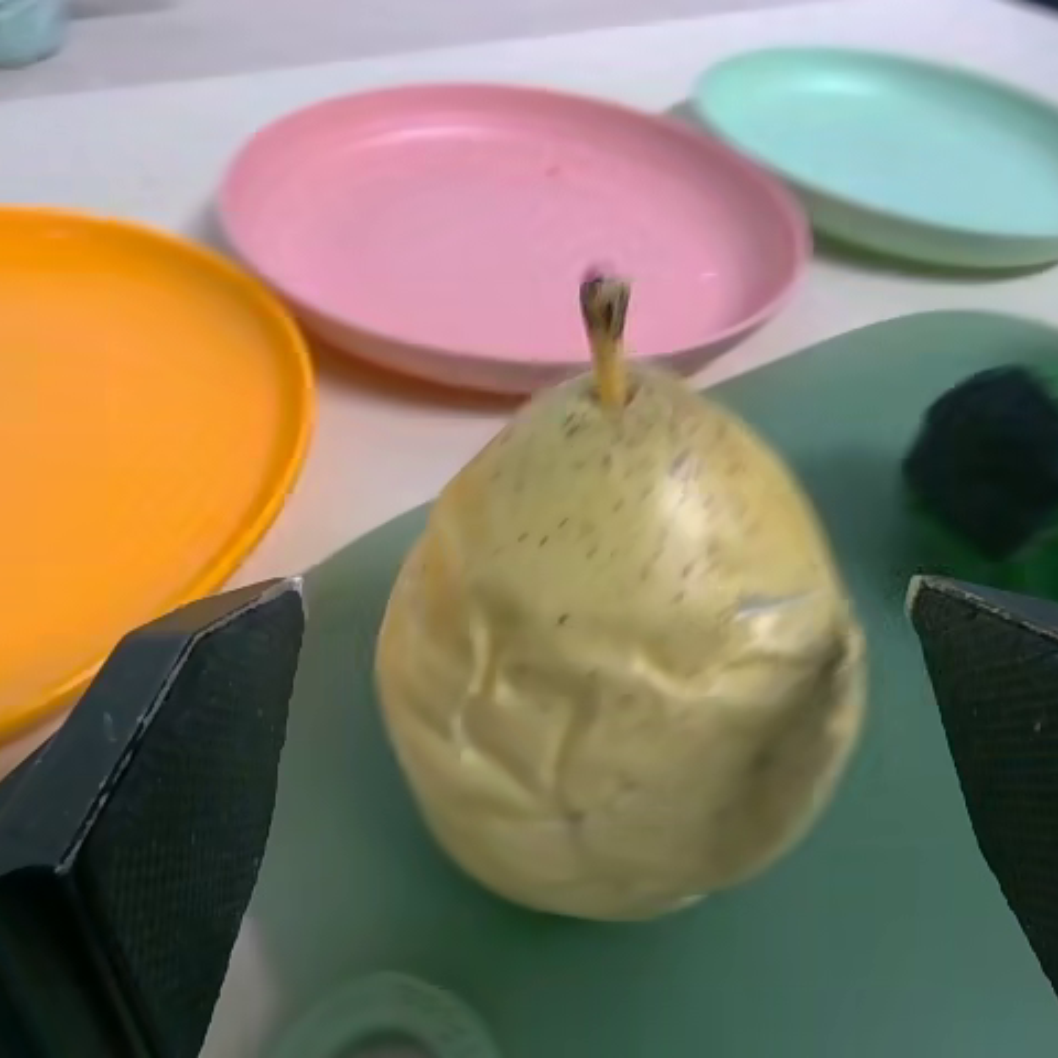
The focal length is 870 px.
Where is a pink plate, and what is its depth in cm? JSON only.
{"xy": [430, 221], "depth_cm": 31.7}
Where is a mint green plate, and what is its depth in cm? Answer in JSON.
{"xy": [951, 144], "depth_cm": 41.4}
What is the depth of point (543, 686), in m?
0.104
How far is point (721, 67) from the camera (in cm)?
42.4
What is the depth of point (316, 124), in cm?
33.5
